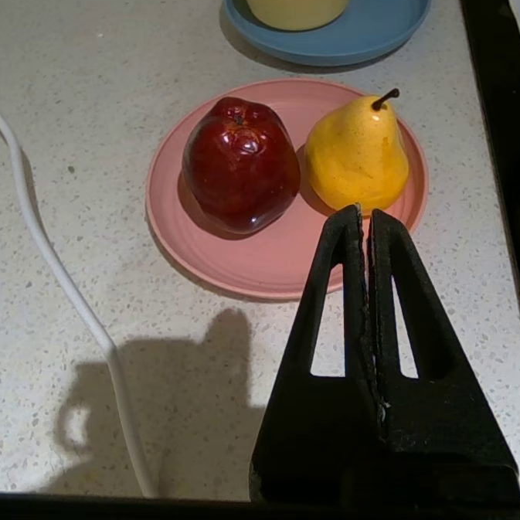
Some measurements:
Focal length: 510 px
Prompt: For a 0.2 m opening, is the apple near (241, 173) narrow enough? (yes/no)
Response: yes

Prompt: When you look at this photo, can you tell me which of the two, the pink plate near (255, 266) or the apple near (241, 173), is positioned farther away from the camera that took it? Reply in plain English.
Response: Farther: the pink plate

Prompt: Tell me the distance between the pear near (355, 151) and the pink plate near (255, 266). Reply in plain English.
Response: About 0.10 m, straight-line.

